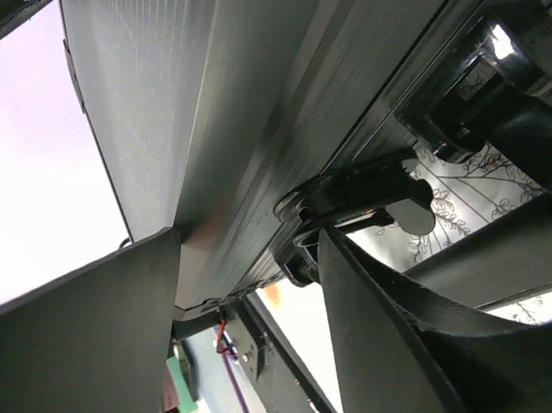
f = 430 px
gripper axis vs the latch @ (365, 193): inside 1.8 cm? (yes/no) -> No.
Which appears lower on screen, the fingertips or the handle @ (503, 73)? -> The fingertips.
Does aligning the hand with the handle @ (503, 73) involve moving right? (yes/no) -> Yes.
